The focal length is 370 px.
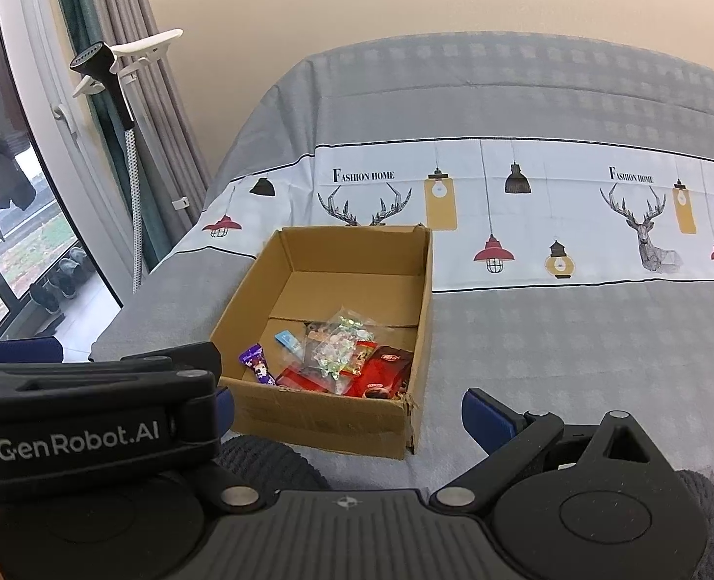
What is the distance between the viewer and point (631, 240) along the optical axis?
2.014 feet

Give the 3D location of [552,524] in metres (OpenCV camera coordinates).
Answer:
(0.032, 0.038, 0.044)

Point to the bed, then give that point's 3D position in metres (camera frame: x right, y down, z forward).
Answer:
(572,346), at (0.350, 0.089, 0.517)

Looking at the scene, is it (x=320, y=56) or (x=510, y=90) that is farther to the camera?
(x=320, y=56)

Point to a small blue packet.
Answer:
[288,340]

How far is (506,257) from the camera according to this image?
67.3 centimetres

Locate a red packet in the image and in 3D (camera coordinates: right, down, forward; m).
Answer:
[384,371], at (0.037, 0.110, 0.486)

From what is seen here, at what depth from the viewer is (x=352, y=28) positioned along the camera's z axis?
2.583ft

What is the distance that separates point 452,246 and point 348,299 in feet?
0.770

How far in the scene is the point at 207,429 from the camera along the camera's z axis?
0.075 meters

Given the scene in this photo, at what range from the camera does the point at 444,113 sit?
70.9 cm

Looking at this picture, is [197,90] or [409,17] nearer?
[409,17]

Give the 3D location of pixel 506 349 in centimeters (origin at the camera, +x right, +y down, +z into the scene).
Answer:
(24.0, 9.3, 54.5)

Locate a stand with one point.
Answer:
(141,116)

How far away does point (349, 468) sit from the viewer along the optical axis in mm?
445

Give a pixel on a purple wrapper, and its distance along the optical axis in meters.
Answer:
(256,363), 0.510 meters

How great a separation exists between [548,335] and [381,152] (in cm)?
49.2

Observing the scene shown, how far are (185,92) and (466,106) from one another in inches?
35.94

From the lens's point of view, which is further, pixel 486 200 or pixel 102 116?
pixel 102 116

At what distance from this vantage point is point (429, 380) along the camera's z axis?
1.755ft

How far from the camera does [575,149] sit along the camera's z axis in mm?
654

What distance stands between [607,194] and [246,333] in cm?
77.8

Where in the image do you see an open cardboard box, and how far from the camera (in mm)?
[322, 418], 416 mm
